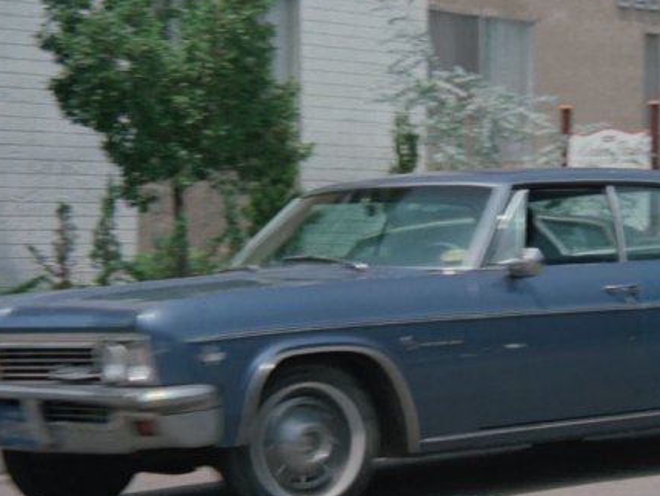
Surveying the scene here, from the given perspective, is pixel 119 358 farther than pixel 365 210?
No

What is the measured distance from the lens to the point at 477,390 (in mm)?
8246

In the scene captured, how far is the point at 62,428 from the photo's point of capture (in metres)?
7.66

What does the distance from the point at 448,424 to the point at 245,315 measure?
119 centimetres

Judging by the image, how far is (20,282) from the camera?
18977mm

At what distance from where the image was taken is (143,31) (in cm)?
1619

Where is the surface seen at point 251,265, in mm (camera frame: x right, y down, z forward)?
(-401, 91, 9138)

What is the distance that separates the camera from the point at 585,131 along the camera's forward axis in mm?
22136

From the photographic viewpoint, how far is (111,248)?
19212mm

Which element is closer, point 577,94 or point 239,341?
point 239,341

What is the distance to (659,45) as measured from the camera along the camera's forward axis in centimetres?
2613

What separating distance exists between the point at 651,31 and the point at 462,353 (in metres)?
18.5

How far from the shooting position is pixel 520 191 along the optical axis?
8780 mm

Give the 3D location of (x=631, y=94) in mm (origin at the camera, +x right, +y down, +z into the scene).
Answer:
(4367, -2219, 25713)

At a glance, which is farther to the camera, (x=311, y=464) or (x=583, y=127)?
(x=583, y=127)

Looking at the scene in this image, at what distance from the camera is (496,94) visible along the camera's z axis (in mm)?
20873

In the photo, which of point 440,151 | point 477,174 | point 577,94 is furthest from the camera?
point 577,94

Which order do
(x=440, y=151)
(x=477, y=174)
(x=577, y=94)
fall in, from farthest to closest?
1. (x=577, y=94)
2. (x=440, y=151)
3. (x=477, y=174)

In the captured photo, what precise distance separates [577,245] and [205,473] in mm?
2594

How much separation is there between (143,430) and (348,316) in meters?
1.08

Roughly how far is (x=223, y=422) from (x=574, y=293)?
2.09m

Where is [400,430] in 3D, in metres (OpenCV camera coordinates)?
(0.32, 0.83, 8.09)

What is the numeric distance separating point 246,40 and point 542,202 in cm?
779
